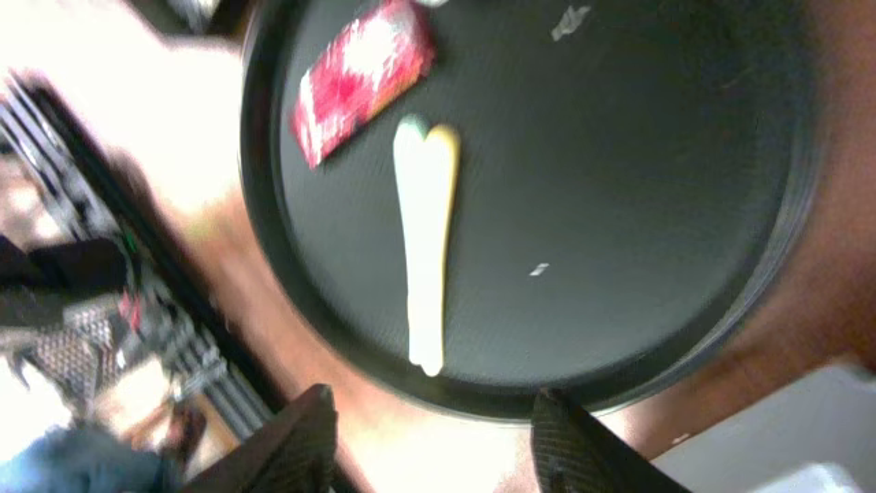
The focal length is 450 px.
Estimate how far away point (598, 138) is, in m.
0.270
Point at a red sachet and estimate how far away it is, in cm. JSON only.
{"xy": [375, 59], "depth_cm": 29.3}
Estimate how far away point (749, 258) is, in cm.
25.0
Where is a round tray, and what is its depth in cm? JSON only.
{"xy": [631, 121], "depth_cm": 26.2}
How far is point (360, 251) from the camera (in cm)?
34.7
